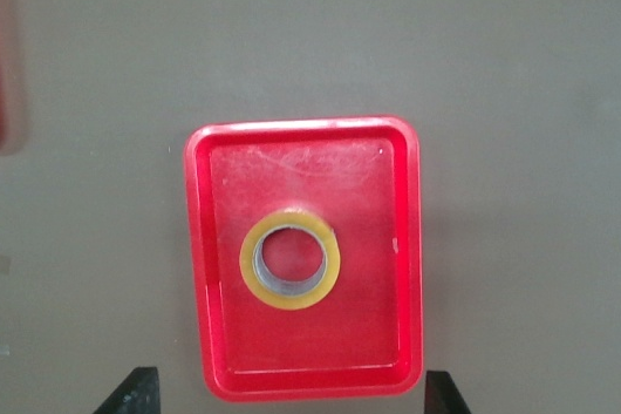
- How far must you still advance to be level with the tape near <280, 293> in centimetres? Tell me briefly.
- 34.9 centimeters along the approach axis.
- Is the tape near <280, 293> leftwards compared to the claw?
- Yes.
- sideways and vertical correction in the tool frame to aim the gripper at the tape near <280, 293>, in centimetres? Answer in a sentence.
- It's 3.8 centimeters to the left and 6.9 centimeters down in the gripper's frame.
